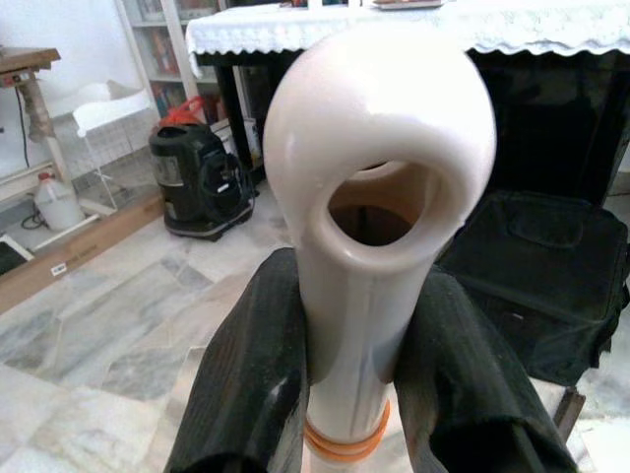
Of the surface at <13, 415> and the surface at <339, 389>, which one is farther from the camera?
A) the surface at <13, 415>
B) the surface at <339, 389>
A
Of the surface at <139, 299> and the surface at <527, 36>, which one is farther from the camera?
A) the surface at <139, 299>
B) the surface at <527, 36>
A
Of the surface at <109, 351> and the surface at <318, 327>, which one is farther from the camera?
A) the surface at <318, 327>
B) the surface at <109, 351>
B
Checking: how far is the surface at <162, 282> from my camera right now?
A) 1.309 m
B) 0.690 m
A
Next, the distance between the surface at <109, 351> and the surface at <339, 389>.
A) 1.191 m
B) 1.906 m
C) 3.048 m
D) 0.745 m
A
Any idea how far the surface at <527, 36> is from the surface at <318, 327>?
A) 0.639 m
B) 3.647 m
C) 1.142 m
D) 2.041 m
C
